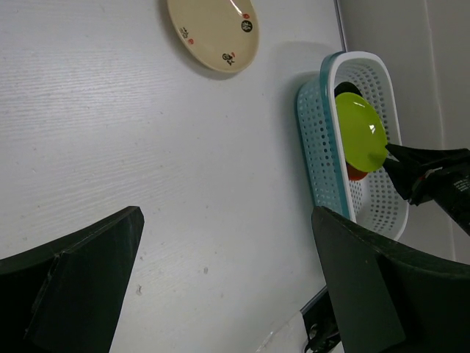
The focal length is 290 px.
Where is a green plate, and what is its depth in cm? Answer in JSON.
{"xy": [363, 132], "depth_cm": 53.2}
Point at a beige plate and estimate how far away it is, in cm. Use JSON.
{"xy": [217, 29], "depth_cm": 39.6}
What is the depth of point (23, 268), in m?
0.071
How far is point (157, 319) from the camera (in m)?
0.332
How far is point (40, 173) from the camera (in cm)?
26.3
